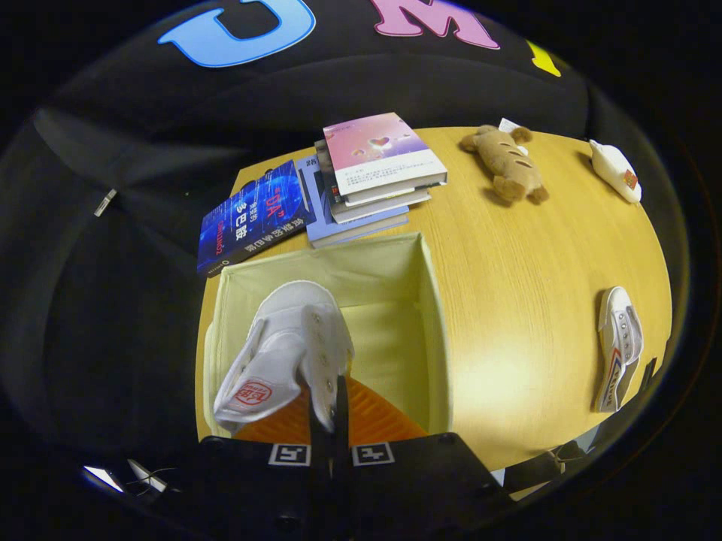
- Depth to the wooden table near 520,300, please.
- 30.5 centimeters
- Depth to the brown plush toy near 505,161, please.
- 34.3 centimeters
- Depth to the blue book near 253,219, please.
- 39.5 centimeters
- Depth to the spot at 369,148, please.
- 36.3 centimeters
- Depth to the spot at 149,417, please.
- 37.0 centimeters
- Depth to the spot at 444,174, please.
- 31.5 centimeters
